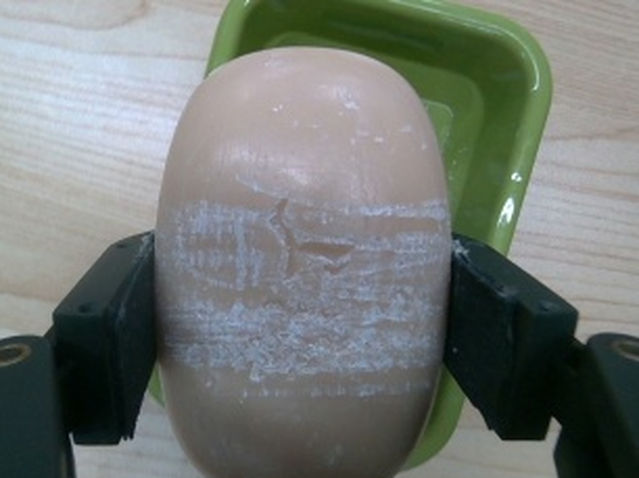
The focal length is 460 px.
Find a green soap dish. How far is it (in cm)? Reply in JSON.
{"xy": [466, 57], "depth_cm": 12.8}
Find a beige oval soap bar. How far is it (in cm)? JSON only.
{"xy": [303, 228], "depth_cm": 6.4}
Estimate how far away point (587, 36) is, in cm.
15.6
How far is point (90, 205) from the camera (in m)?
0.161
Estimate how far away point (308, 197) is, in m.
0.064
